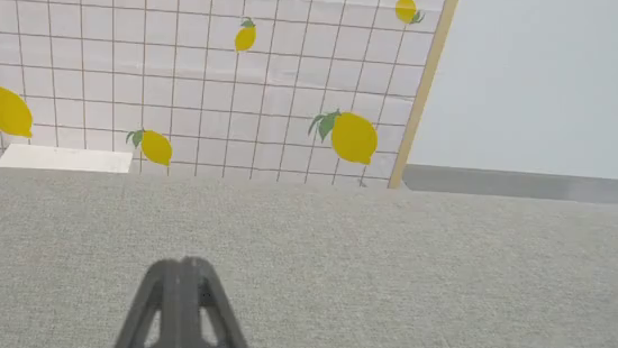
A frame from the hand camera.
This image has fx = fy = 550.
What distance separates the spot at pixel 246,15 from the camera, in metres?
Approx. 0.877 m.
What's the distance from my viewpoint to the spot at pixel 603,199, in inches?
Approx. 54.5 in.
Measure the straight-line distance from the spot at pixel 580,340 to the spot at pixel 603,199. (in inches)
Approx. 45.1 in.
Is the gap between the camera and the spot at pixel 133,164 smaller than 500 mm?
No.
